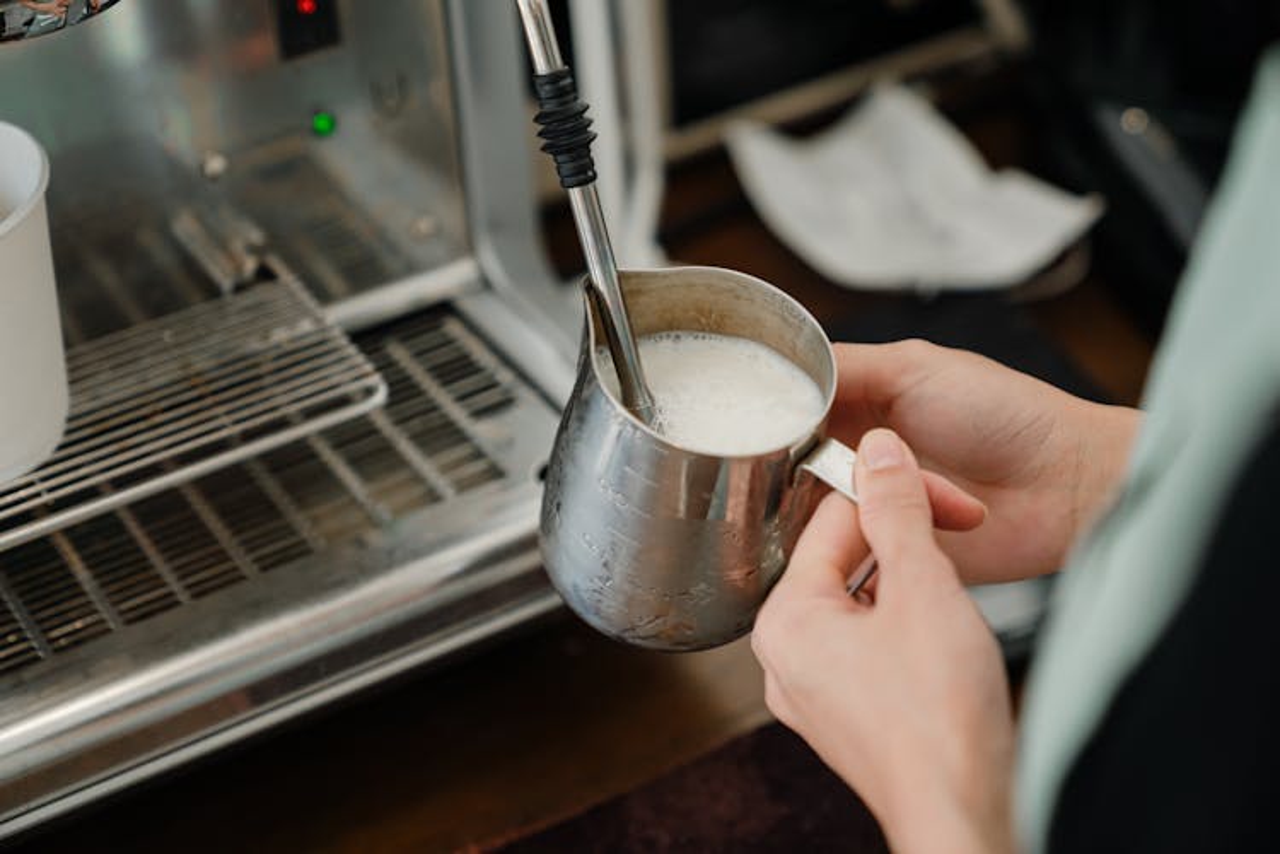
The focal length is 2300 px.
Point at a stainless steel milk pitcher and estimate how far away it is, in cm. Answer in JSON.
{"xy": [674, 499], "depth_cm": 72.9}
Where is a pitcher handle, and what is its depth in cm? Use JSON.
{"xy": [842, 482], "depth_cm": 74.4}
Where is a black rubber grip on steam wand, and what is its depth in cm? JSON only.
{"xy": [565, 127], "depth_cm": 75.5}
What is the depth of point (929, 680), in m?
0.699
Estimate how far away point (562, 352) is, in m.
1.016
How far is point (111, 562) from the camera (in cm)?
92.1
